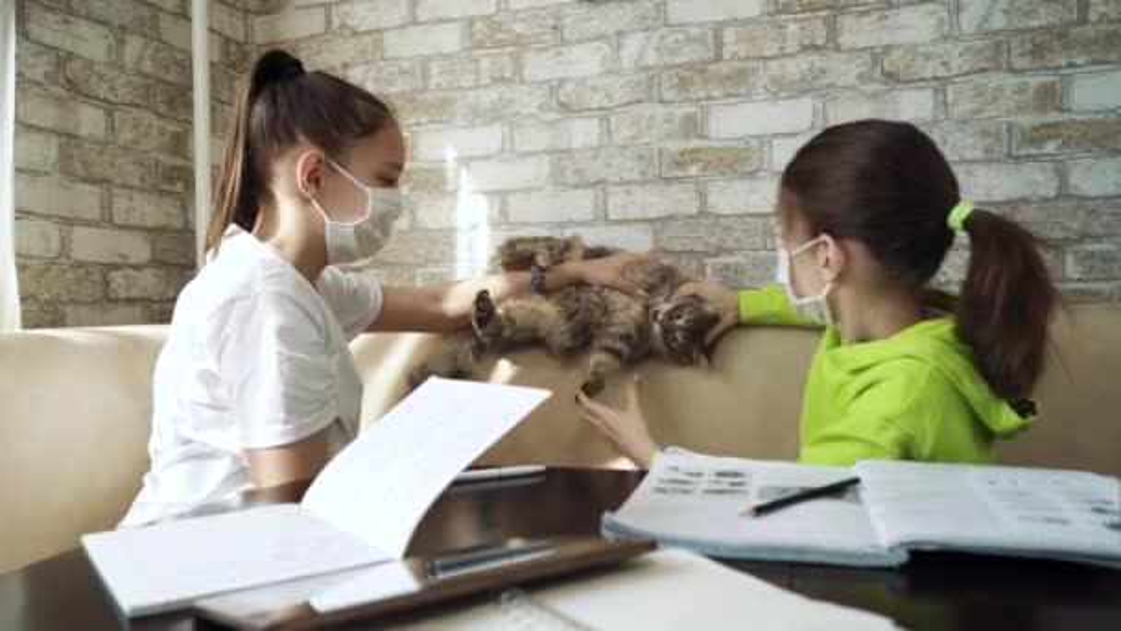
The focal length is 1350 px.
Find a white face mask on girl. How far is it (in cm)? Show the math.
Pixel: (364, 227)
Endpoints: (332, 264), (389, 189)
Span in pixels = √((389 - 332)² + (264 - 189)²) = 94 px
True span ≈ 10.3 cm
Distance from the camera = focal length · true span / span in pixels = 1350 · 10.3 / 94 = 147.9 cm
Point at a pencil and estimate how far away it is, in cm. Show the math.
Pixel: (801, 497)
Endpoints: (740, 513), (860, 478)
Span in pixels = √((860 - 740)² + (513 - 478)²) = 125 px
True span ≈ 9.1 cm
Distance from the camera = focal length · true span / span in pixels = 1350 · 9.1 / 125 = 98.3 cm
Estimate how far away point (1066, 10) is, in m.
1.693
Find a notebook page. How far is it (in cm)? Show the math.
Pixel: (218, 556)
Endpoints: (96, 567), (380, 552)
Span in pixels = √((380 - 96)² + (567 - 552)²) = 284 px
True span ≈ 19.6 cm
Distance from the camera = focal length · true span / span in pixels = 1350 · 19.6 / 284 = 93.2 cm
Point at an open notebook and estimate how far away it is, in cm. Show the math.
Pixel: (329, 508)
Endpoints: (115, 596), (546, 397)
Span in pixels = √((546 - 115)² + (596 - 397)²) = 475 px
True span ≈ 33.6 cm
Distance from the camera = focal length · true span / span in pixels = 1350 · 33.6 / 475 = 95.5 cm
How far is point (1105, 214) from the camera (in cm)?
169.3
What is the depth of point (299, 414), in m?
1.247
